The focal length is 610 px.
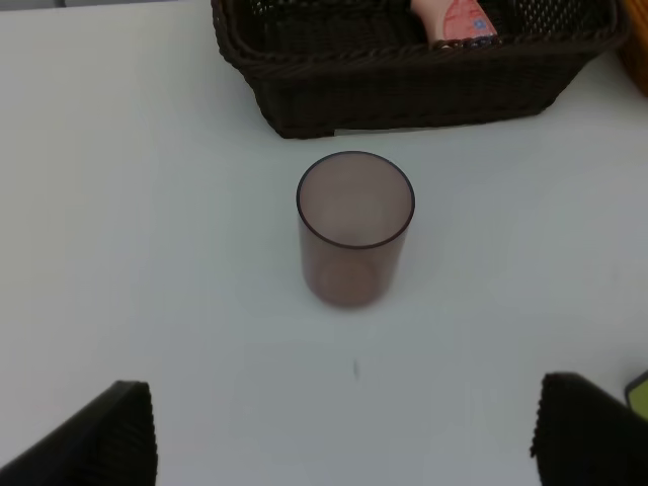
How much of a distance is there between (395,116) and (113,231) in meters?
0.23

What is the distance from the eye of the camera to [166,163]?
0.48 meters

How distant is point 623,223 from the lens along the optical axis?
1.531ft

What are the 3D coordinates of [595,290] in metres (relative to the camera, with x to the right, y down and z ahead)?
(0.188, 0.030, 0.436)

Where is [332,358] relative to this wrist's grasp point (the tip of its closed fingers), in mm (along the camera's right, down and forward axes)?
(-1, 43, 279)

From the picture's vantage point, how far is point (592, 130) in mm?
514

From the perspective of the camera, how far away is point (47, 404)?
0.38m

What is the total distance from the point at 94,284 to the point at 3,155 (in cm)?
14.2

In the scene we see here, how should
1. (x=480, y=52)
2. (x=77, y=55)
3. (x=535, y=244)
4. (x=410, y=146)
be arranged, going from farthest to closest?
1. (x=77, y=55)
2. (x=410, y=146)
3. (x=535, y=244)
4. (x=480, y=52)

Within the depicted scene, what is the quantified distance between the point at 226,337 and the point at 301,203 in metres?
0.11

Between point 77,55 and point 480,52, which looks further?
point 77,55

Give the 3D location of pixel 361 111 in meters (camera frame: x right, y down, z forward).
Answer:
(0.025, -0.105, 0.476)

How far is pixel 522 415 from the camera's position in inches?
15.27

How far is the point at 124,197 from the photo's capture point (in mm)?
462

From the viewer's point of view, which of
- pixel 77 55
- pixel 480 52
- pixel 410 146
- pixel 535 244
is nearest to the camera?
pixel 480 52

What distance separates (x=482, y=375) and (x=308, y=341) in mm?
115

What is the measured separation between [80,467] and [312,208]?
28.0 centimetres

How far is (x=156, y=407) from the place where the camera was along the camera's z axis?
1.253 ft

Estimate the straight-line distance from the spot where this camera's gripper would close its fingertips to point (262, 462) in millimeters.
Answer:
266

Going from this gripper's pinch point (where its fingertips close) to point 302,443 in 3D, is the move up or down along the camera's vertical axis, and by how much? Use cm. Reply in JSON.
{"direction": "down", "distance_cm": 8.9}

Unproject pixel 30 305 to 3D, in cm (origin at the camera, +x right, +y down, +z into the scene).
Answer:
(-19.9, 3.9, 41.4)

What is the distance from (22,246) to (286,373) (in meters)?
0.21

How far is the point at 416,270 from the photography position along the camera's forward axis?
0.44 meters

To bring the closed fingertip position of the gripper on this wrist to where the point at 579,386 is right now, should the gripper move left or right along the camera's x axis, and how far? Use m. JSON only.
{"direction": "right", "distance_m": 0.041}

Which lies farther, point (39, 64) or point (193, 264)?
point (39, 64)

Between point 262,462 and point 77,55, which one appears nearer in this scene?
point 262,462

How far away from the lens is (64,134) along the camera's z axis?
0.49 m
